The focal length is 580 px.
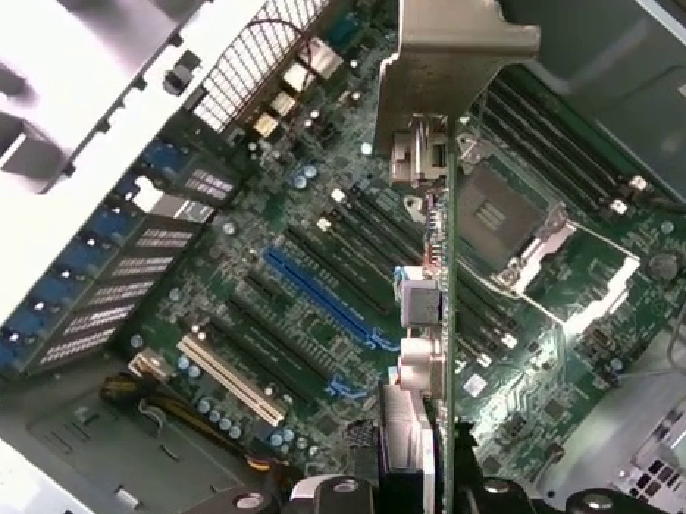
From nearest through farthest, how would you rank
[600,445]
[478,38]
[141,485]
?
[478,38]
[141,485]
[600,445]

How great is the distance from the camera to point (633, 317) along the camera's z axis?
38.7cm

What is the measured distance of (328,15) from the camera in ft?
1.21

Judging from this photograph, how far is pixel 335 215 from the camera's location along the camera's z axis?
1.268ft

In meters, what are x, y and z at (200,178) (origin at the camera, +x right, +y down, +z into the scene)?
(-0.076, -0.042, 0.318)

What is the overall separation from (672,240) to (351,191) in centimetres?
22.4

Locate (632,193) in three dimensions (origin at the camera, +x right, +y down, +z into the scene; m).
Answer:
(0.190, -0.042, 0.368)

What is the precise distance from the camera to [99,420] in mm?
324

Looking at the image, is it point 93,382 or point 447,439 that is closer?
point 447,439

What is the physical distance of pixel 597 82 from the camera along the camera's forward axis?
34.3cm

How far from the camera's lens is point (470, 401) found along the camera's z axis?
0.39 m

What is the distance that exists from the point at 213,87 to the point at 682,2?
0.22 meters

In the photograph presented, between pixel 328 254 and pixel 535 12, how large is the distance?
0.640 feet

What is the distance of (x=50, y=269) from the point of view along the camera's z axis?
281 millimetres

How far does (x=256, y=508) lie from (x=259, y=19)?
0.784ft

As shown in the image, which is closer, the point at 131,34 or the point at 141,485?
the point at 141,485

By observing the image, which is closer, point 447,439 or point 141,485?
point 447,439

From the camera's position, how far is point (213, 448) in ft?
1.26

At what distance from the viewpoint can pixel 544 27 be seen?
33.7 cm

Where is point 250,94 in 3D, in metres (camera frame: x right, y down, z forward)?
(-0.056, -0.098, 0.357)

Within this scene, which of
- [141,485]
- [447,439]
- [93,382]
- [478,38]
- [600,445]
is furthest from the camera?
[600,445]

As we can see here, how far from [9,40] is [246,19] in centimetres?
26.2

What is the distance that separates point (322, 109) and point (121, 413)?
23.0 cm
